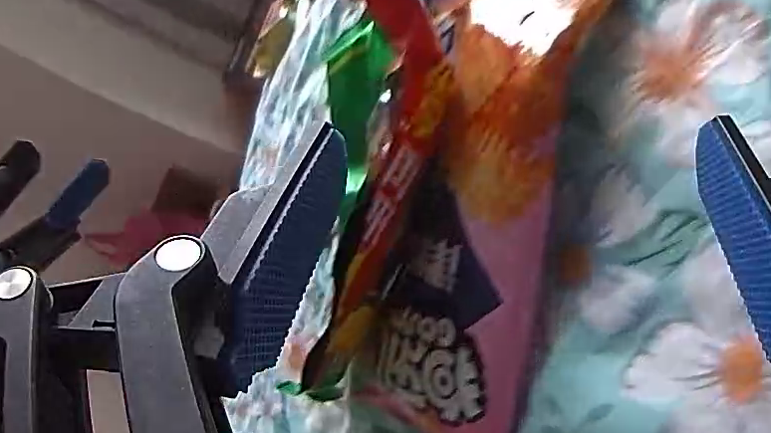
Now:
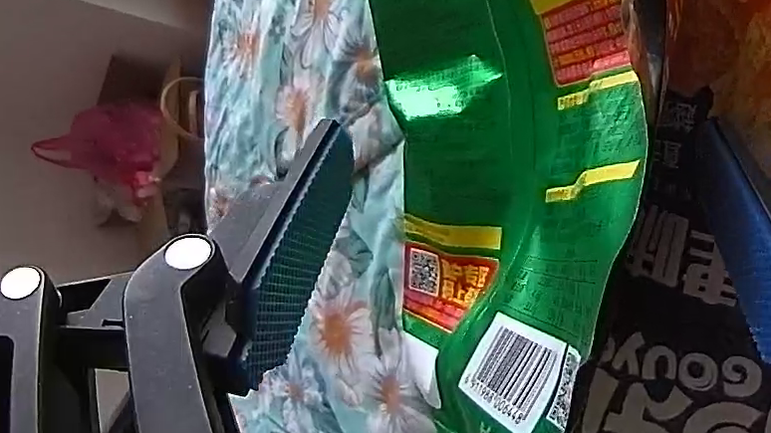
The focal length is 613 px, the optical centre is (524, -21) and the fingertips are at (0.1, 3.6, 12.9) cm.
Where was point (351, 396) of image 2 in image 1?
[299, 403]
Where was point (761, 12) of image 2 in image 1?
[472, 125]
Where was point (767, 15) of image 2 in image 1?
[474, 127]
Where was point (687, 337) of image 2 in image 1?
[426, 308]
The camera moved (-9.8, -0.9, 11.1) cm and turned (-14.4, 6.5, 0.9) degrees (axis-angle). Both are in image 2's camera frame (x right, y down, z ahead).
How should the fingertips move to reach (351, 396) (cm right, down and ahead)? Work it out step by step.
Same point in image 1: (299, 403)
Lens distortion: too large to triangulate
Depth ≈ 24.4 cm
Right of the camera ≈ -8.6 cm
Down from the camera ≈ 20.8 cm
Offset = (right, down, depth) - fingertips = (-8.6, 20.8, 24.4) - (0.1, 3.6, 12.9) = (-8.7, 17.2, 11.5) cm
Is that point where the fingertips would close? no
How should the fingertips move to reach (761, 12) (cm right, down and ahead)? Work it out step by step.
Same point in image 1: (472, 125)
Lens distortion: small
Corrected for the turn = (472, 125) rotated by (14.4, -6.5, -0.9) degrees = (404, -30)
Parallax in x = 404 - 761 = -357 px
Pixels from centre = 404 - 524 = -120 px
Depth = (focal length * move right - pixels from centre * move ahead) / parallax = (613 * (-9.8) - (-120) * 11.1) / (-357) = (-6007.4 - (-1332)) / (-357) = -4675.4 / (-357) = 13.1 cm
Right of the camera ≈ 5.3 cm
Down from the camera ≈ 0.7 cm
Offset = (right, down, depth) - fingertips = (5.3, 0.7, 13.1) - (0.1, 3.6, 12.9) = (5.2, -2.9, 0.2) cm
Is that point where the fingertips would close? no
